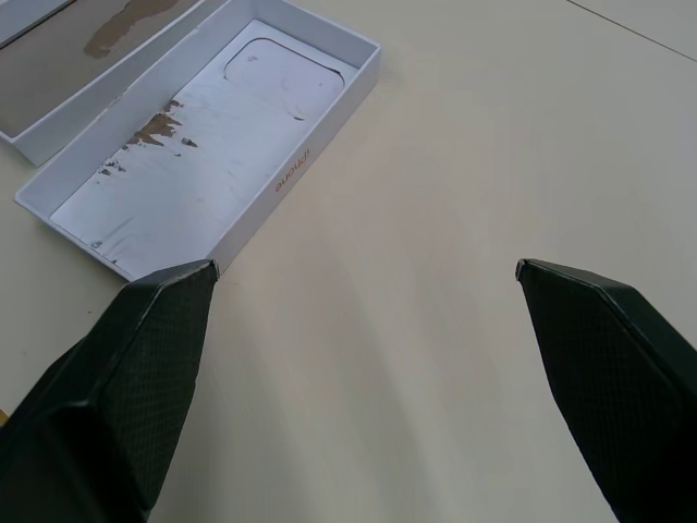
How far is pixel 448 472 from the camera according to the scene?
0.177 metres

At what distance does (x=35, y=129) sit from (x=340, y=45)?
176 millimetres

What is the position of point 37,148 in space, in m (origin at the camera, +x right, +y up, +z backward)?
(-0.166, 0.061, -0.230)

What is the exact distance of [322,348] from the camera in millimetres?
197

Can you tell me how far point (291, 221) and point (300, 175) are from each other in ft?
0.090

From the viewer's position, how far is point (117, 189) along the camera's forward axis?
0.223m

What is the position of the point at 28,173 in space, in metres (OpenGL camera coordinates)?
(-0.170, 0.047, -0.230)

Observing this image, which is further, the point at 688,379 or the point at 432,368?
the point at 432,368

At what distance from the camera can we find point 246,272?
0.695ft

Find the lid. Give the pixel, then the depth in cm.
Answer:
(208, 153), 23.6 cm

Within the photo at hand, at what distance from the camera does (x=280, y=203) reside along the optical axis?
0.752ft

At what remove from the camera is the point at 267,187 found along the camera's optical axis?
209mm

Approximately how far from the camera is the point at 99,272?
206mm

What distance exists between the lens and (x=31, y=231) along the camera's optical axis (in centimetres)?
21.5

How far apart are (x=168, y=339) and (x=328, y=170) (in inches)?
7.08

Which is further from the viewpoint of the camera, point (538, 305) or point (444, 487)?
point (444, 487)

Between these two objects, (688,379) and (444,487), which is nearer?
(688,379)

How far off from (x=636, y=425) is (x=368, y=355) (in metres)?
0.139
